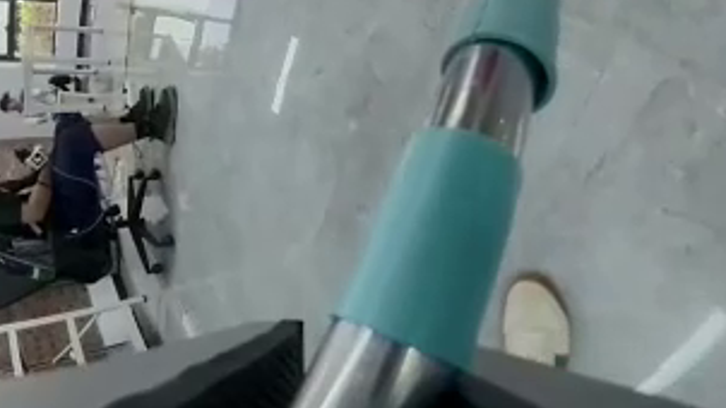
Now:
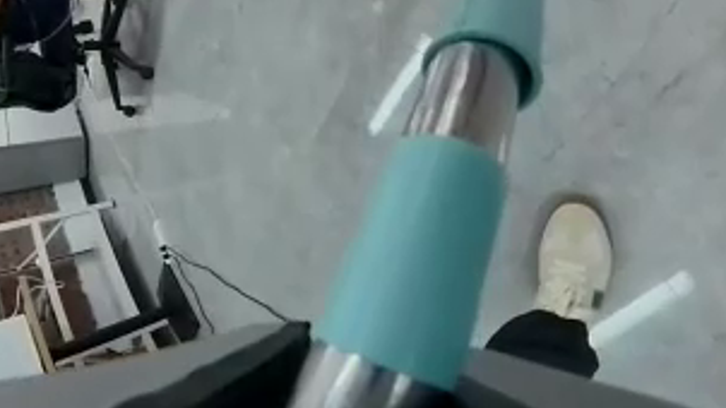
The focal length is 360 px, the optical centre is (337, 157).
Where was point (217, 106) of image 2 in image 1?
[233, 210]
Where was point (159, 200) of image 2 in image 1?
[187, 293]
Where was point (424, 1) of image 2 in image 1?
[387, 119]
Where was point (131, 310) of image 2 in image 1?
hidden
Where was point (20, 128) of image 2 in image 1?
hidden
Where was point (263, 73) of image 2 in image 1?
[268, 182]
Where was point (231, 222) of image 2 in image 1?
[252, 313]
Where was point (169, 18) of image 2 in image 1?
[187, 130]
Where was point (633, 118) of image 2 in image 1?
[566, 202]
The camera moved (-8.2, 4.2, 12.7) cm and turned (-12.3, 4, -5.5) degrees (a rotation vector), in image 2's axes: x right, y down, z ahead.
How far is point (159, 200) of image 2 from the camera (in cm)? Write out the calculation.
Match in image 1: (187, 293)
Lens distortion: too large to triangulate
Depth by eye: about 163.3 cm
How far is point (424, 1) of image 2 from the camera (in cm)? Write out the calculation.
Match in image 1: (387, 119)
Lens distortion: too large to triangulate
Depth by eye: about 57.9 cm
